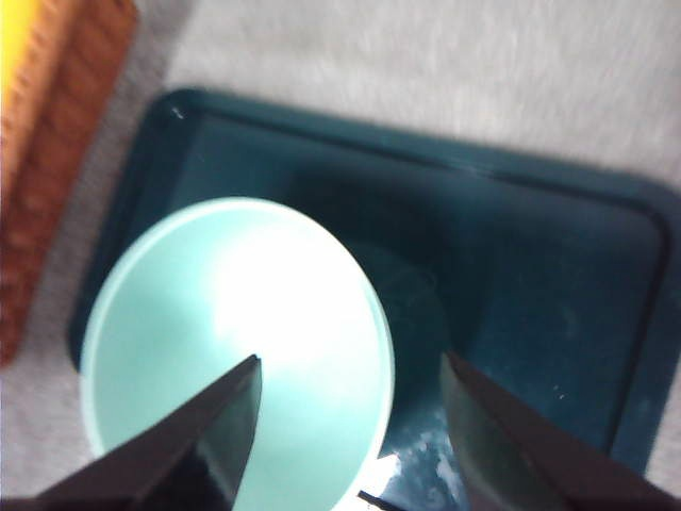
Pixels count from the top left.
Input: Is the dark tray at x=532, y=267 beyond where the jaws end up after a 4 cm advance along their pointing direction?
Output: Yes.
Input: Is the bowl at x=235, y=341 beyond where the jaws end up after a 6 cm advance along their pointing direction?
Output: Yes.
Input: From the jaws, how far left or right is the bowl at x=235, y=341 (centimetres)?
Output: 5.3 cm left.
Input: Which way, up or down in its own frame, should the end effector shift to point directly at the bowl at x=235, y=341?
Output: Down.
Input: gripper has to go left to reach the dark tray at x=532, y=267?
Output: No.
